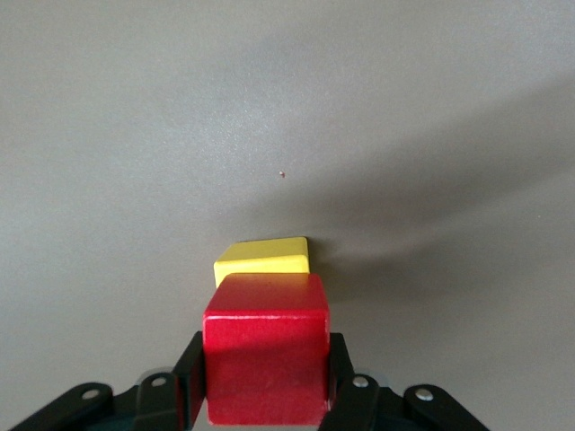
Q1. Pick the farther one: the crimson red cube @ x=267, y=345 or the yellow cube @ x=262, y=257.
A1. yellow cube

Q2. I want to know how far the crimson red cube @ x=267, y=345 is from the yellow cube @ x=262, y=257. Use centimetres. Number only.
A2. 5.9

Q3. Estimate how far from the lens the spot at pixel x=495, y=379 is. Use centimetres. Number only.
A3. 23.6

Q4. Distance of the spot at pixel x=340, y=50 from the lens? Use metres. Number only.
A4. 0.206

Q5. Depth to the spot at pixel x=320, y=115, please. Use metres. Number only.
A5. 0.212

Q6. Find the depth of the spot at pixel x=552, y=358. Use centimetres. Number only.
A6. 23.2

